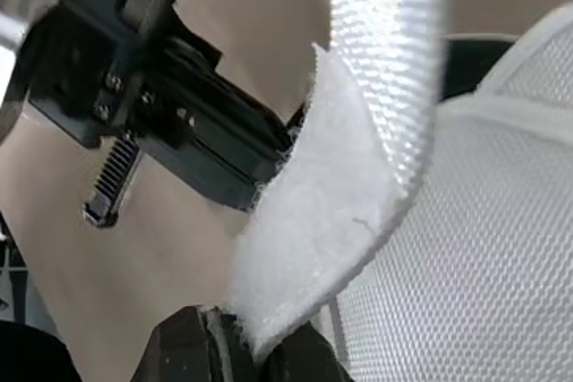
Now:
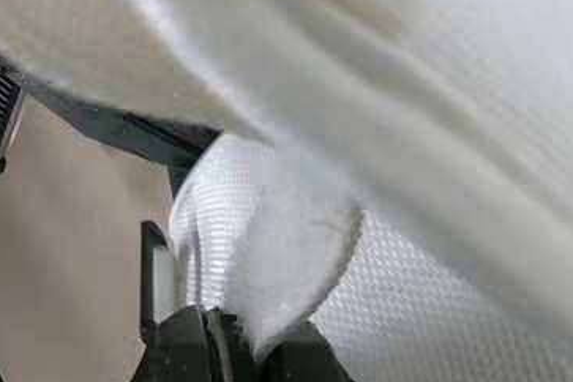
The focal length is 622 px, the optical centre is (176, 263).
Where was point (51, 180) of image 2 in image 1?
[158, 237]
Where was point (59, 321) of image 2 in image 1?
hidden
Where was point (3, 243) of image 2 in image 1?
[108, 295]
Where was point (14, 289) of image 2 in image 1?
[118, 339]
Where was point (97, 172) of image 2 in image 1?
[205, 230]
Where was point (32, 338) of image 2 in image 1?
out of view
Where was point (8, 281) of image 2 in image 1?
[111, 331]
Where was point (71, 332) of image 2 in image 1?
hidden
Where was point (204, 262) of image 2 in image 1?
[352, 314]
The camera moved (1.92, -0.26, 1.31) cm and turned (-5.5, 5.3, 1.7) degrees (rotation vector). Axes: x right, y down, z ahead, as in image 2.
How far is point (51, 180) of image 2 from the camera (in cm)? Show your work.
In image 1: (158, 237)
Lens distortion: small
With the camera's turn undone = (158, 237) rotated by (5.5, -5.3, -1.7) degrees = (98, 178)
Parallax in x = 98 - 51 = 47 px
Pixels from centre = 98 - 176 = -78 px
Depth = (focal length × move right - pixels from centre × move ahead) / parallax = (622 × 1.92 - (-78) × 1.31) / 47 = (1194.24 - (-102.18)) / 47 = 1296.42 / 47 = 27.6 cm
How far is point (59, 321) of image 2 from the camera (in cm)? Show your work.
In image 1: hidden, so can't triangulate
Estimated depth ≈ 26.2 cm
